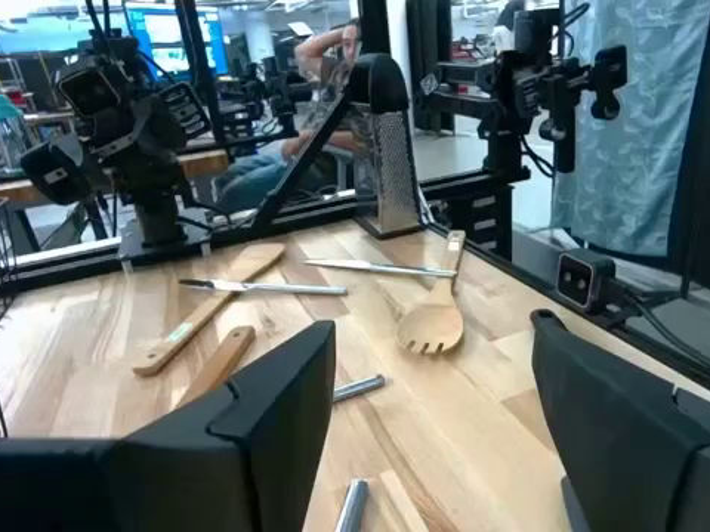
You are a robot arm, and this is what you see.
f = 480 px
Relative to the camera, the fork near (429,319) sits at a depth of 45.6 centimetres.
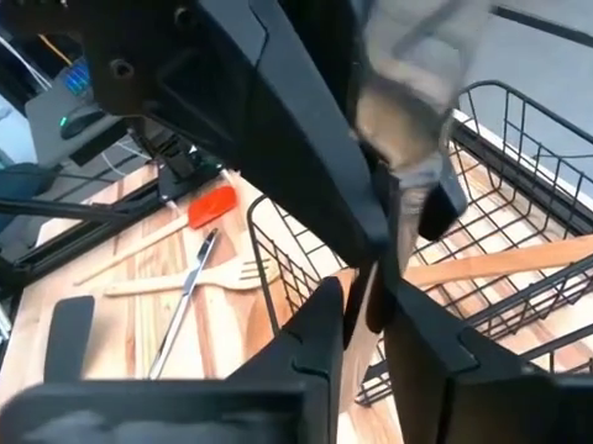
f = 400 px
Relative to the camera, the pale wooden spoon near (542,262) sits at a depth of 30.1 centimetres.
